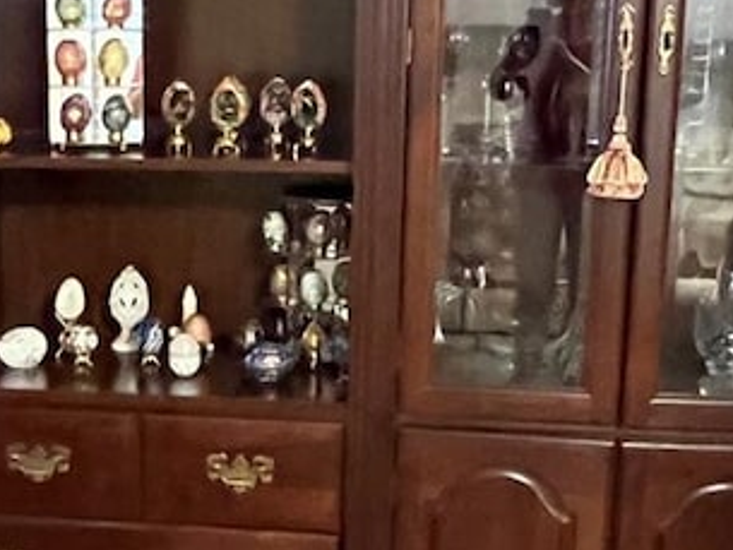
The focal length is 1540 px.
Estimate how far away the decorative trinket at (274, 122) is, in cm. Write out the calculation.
Endpoints: (275, 75), (273, 159)
True size ~ 14.4 cm
Size in pixels = sqrt((275 - 273)**2 + (159 - 75)**2) = 84 px
Depth = focal length * true size / size in pixels = 1540 * 14.4 / 84 = 264.0 cm
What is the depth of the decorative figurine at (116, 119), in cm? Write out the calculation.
Endpoints: (114, 93), (120, 153)
True size ~ 10.7 cm
Size in pixels = sqrt((120 - 114)**2 + (153 - 93)**2) = 60 px
Depth = focal length * true size / size in pixels = 1540 * 10.7 / 60 = 274.6 cm
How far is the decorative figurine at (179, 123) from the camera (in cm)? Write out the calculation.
Endpoints: (179, 79), (179, 158)
True size ~ 13.9 cm
Size in pixels = 158 - 79 = 79 px
Depth = focal length * true size / size in pixels = 1540 * 13.9 / 79 = 271.0 cm
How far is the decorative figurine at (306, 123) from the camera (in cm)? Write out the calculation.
Endpoints: (307, 78), (312, 158)
True size ~ 13.7 cm
Size in pixels = sqrt((312 - 307)**2 + (158 - 78)**2) = 80 px
Depth = focal length * true size / size in pixels = 1540 * 13.7 / 80 = 263.7 cm
